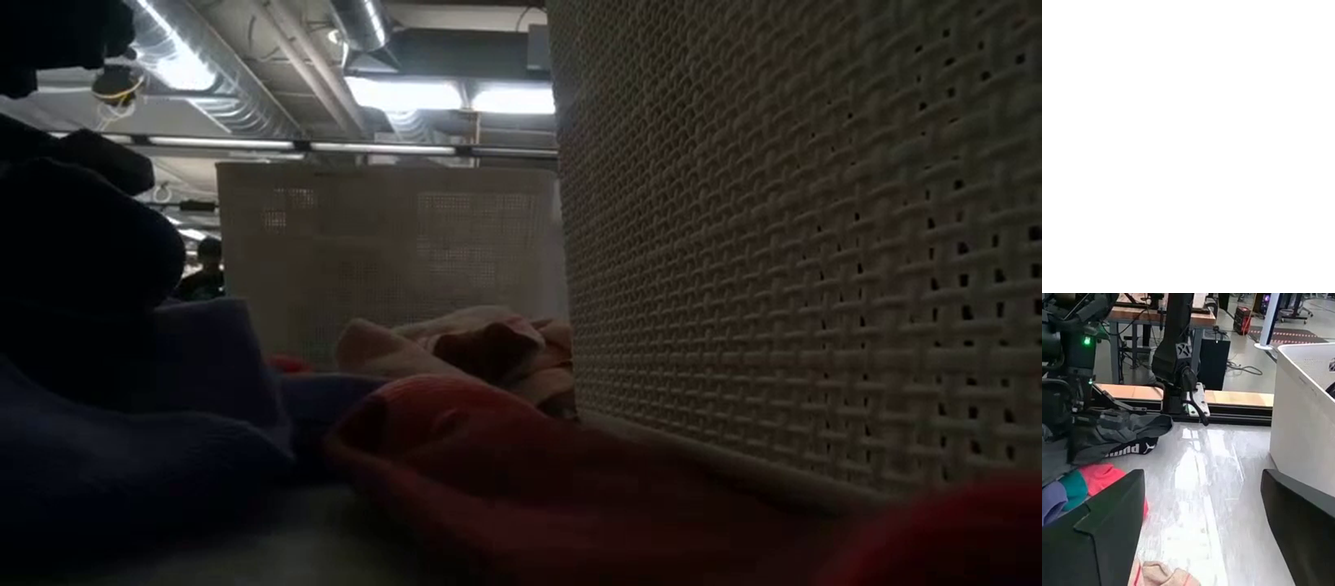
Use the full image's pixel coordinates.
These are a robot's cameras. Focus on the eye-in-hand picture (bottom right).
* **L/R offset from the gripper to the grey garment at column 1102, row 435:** 5.6 inches left.
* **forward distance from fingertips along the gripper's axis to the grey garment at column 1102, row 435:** 13.2 inches.
